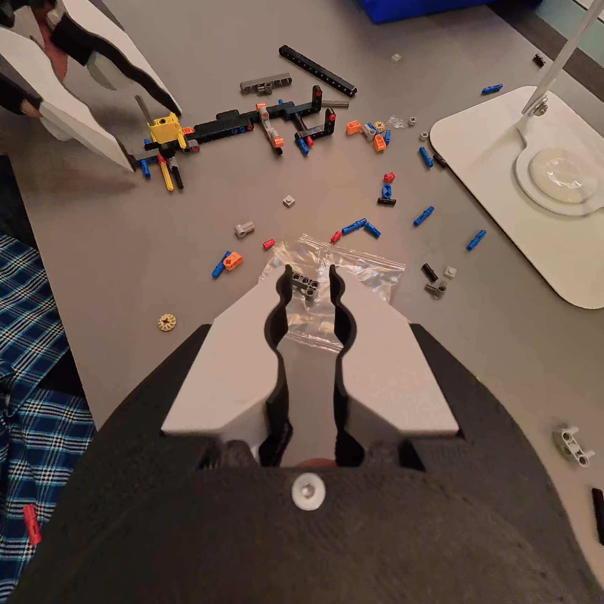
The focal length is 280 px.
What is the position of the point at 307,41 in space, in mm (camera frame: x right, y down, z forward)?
(8, -305, 322)

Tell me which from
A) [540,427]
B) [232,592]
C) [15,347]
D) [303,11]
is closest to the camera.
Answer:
[232,592]

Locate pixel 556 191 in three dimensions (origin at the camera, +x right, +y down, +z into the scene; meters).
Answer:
(0.234, -0.102, 0.248)

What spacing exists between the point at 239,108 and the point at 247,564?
34.7 cm

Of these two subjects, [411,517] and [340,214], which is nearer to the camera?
[411,517]

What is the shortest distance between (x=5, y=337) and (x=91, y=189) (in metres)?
0.136

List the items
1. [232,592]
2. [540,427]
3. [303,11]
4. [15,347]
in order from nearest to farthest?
[232,592] → [540,427] → [15,347] → [303,11]

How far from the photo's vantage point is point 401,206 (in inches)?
10.07

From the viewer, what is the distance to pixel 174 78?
11.84 inches

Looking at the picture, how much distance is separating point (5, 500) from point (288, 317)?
0.217 meters

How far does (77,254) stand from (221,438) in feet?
0.815

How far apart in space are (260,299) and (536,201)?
0.939 feet

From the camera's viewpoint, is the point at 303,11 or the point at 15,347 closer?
the point at 15,347

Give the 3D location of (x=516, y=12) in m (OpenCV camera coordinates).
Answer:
(0.279, -0.378, 0.348)

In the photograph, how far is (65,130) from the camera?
0.219 meters

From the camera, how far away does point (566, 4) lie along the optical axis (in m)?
0.354

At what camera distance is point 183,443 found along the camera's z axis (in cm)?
6.2

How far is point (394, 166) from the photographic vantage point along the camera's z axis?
27.0 cm

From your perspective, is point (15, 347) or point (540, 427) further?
point (15, 347)

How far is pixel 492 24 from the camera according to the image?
1.110 feet

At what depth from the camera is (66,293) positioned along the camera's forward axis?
22.7 centimetres

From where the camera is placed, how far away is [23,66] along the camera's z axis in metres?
0.192
